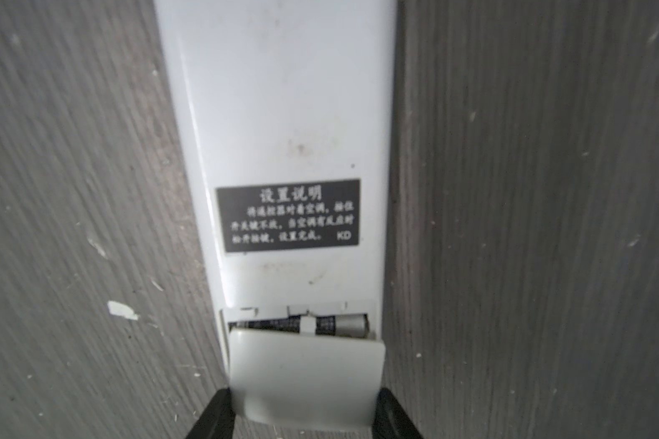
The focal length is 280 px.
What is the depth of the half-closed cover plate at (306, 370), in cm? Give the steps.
True span ≈ 4.5 cm
Opposite edges: (228, 375), (380, 388)
Span in pixels = √((380 − 228)² + (388 − 375)²) = 153 px
Distance from the camera = focal length × true span / span in pixels = 280 × 4.5 / 153 = 8.2 cm
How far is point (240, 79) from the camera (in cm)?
6.3
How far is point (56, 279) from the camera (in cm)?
10.1
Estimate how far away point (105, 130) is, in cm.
8.3
